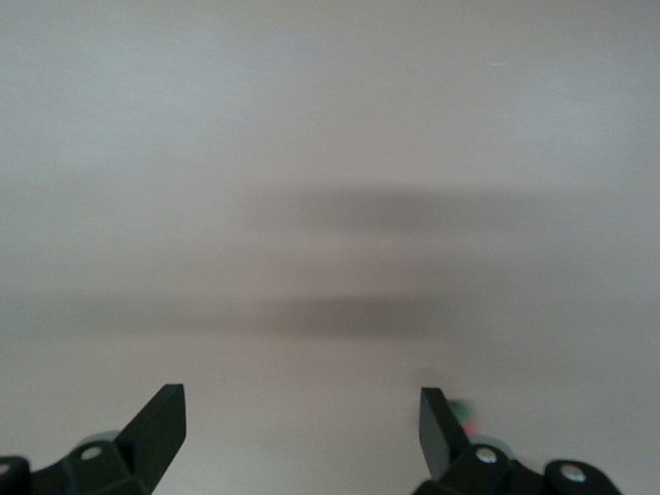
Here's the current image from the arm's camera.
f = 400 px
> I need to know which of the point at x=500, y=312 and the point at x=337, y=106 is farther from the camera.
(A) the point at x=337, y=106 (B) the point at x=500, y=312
B
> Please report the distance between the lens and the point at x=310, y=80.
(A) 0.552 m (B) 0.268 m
B
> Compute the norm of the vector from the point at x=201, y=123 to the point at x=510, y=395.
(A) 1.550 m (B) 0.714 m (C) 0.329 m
C
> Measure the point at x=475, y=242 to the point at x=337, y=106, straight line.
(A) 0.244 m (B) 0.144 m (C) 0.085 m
B
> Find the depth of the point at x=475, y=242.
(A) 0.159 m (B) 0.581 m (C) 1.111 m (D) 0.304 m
D
